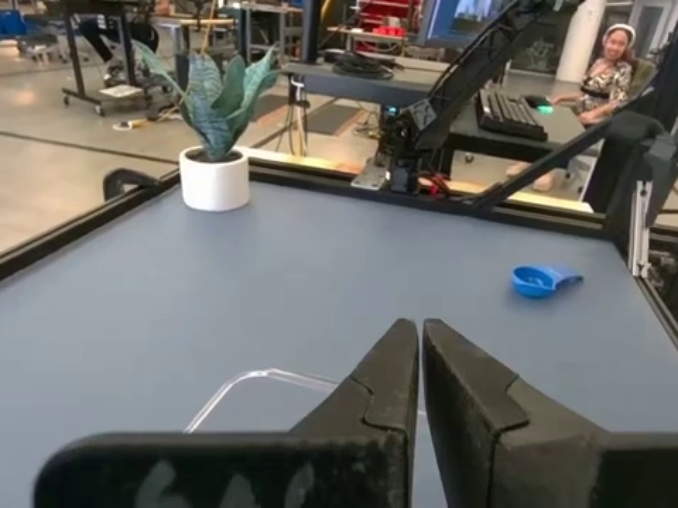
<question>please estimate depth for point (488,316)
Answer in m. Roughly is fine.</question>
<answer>0.51 metres</answer>
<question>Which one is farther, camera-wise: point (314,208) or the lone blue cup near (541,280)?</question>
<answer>point (314,208)</answer>
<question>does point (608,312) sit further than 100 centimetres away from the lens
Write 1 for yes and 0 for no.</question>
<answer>0</answer>
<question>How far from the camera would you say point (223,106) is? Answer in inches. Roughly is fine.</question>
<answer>26 inches</answer>
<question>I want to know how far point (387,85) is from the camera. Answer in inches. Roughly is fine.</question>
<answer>43 inches</answer>
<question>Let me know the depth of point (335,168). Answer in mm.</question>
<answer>889 millimetres</answer>
